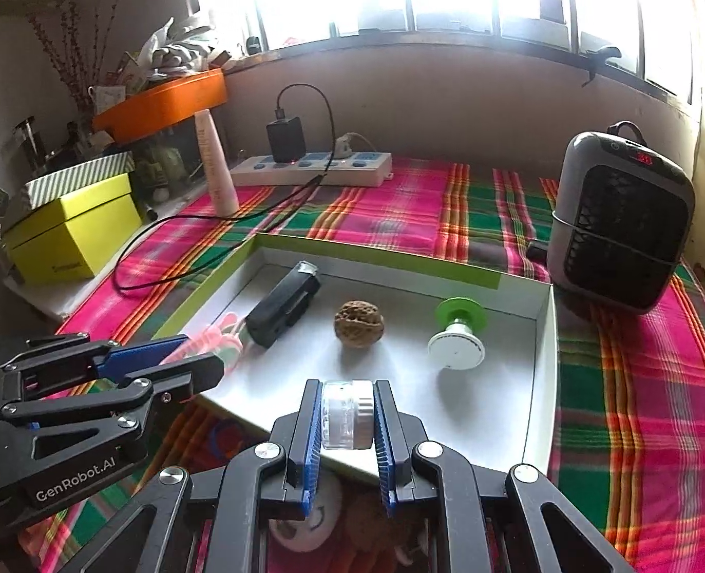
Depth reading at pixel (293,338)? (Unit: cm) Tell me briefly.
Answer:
Depth: 21.4 centimeters.
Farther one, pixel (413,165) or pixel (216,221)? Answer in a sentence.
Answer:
Pixel (413,165) is deeper.
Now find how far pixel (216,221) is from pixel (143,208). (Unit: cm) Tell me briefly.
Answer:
Looks like 22.2 centimeters.
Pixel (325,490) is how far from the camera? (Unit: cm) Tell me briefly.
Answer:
About 11.8 centimeters.
